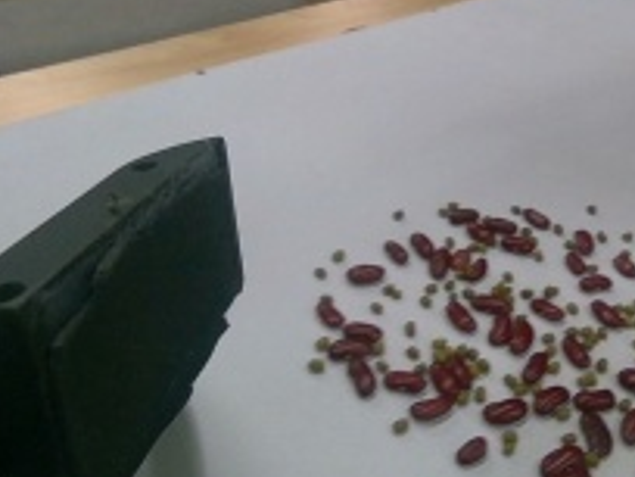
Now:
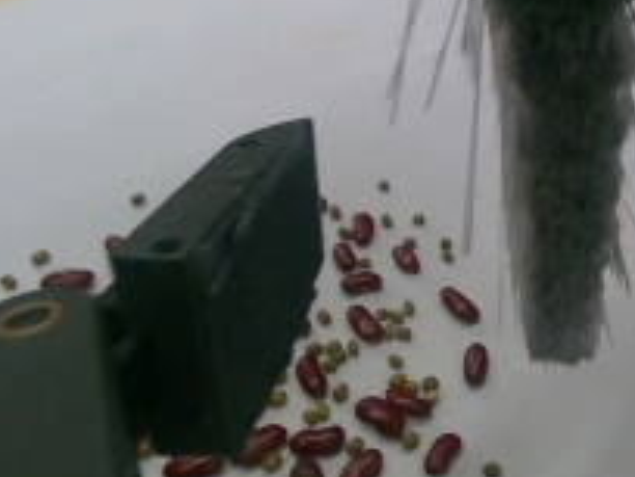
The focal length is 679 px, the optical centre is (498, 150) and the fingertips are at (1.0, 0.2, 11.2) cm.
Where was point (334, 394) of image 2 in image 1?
[597, 366]
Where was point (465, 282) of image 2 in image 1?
out of view
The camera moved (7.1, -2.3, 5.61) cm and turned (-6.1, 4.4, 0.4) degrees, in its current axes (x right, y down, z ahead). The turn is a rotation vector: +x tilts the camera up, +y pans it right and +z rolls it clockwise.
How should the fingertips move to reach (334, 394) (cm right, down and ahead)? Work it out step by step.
Match in image 1: (597, 366)
Lens distortion: small
Corrected for the turn = (597, 366) rotated by (6.1, -4.4, -0.4) degrees = (543, 287)
Parallax in x = 543 - 334 = 209 px
Pixels from centre = 543 - 498 = 45 px
Depth = (focal length × move right - pixels from centre × move ahead) / parallax = (679 × 7.1 - 45 × 5.61) / 209 = (4820.9 - 252.45) / 209 = 4568.45 / 209 = 21.9 cm
Right of the camera = (x - centre x) × depth / focal length = (334 - 498) × 21.9 / 679 = -5.3 cm
Down from the camera = (y - centre y) × depth / focal length = (394 - 150) × 21.9 / 679 = 7.9 cm
From the fingertips = (right, down, depth) - fingertips = (-5.3, 7.9, 21.9) - (1.0, 0.2, 11.2) = (-6.3, 7.7, 10.7) cm
Between the fingers? no
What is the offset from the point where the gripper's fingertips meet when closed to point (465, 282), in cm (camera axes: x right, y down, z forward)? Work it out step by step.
Match in image 1: out of view, so can't triangulate
Depth ≈ 26.1 cm
Right of the camera = (x - centre x) × depth / focal length = (465 - 498) × 26.1 / 679 = -1.3 cm
Down from the camera = (y - centre y) × depth / focal length = (282 - 150) × 26.1 / 679 = 5.1 cm
From the fingertips = (right, down, depth) - fingertips = (-1.3, 5.1, 26.1) - (1.0, 0.2, 11.2) = (-2.3, 4.9, 14.9) cm
Between the fingers? no
